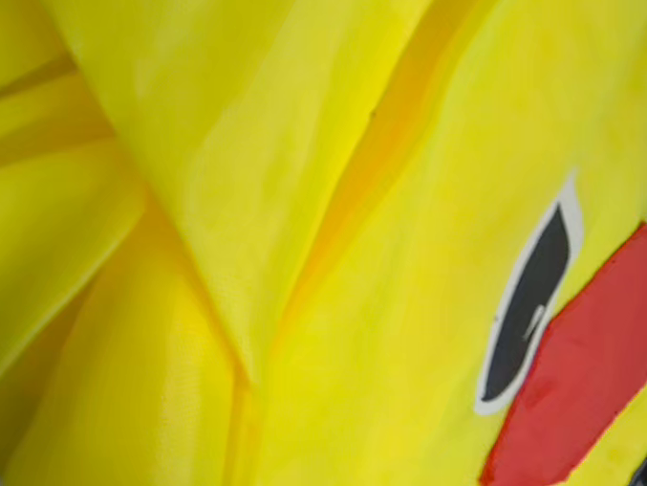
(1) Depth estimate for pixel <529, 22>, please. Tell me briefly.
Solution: The camera's distance to pixel <529, 22> comes out to 0.118 metres.
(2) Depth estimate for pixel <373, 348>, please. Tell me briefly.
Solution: The camera's distance to pixel <373, 348> comes out to 0.117 metres.
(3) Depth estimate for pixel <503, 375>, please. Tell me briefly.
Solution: The camera's distance to pixel <503, 375> comes out to 0.166 metres.
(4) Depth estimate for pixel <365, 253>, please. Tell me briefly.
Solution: The camera's distance to pixel <365, 253> comes out to 0.104 metres.
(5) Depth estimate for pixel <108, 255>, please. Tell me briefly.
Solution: The camera's distance to pixel <108, 255> comes out to 0.072 metres.
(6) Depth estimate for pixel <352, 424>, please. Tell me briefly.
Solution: The camera's distance to pixel <352, 424> comes out to 0.120 metres.
